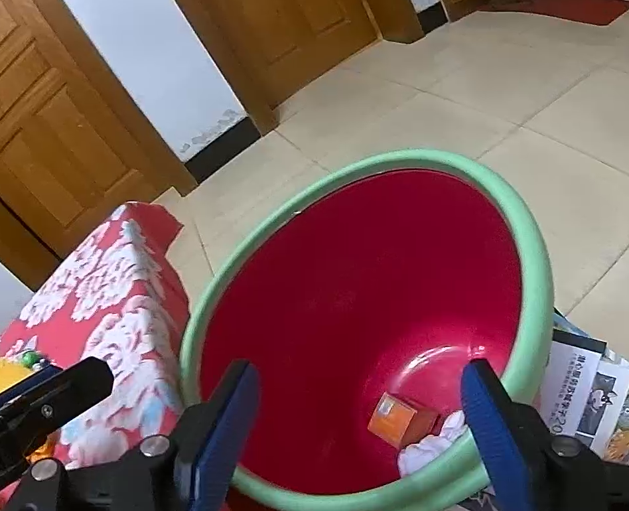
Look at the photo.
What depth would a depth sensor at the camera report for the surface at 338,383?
405 millimetres
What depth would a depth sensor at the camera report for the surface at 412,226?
319 millimetres
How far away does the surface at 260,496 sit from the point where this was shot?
185 millimetres
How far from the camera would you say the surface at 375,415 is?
384 millimetres
